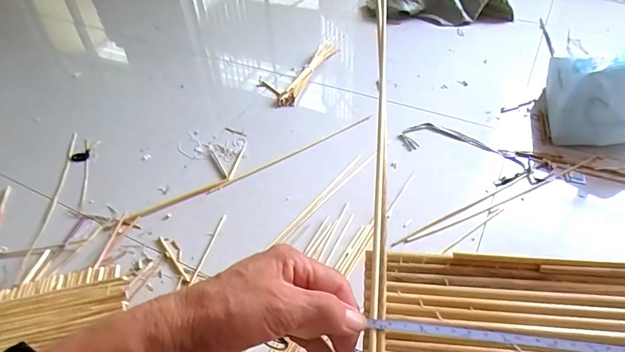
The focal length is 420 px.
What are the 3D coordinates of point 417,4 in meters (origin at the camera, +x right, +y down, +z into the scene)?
(0.420, -0.684, 1.668)

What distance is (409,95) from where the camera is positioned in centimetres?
132.5

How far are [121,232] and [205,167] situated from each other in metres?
0.27

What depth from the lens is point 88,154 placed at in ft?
3.79

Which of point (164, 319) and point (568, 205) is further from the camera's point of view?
point (568, 205)

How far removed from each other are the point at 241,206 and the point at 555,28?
1367 mm

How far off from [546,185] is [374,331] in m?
0.94

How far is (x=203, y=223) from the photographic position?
1.00 metres

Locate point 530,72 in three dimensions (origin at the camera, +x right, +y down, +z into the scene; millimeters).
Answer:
(717, -342, 1380)

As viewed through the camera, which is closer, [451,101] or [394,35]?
[451,101]

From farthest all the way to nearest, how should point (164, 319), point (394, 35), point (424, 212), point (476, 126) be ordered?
point (394, 35)
point (476, 126)
point (424, 212)
point (164, 319)

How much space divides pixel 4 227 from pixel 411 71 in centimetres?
123.6

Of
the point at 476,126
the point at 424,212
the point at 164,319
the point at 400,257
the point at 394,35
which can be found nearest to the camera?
the point at 164,319

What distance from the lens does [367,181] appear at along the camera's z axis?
105.1cm

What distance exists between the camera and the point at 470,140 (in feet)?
3.83

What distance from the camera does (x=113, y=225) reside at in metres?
0.98

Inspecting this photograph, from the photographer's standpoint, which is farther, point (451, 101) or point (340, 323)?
point (451, 101)

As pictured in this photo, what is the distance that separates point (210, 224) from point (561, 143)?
947mm

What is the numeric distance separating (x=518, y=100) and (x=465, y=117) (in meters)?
0.19

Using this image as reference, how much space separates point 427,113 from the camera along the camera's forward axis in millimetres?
1258

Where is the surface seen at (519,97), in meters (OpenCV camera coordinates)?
(0.642, -0.244, 1.296)

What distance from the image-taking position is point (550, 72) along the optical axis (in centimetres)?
125.0

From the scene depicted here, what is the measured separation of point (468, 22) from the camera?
1.62 metres
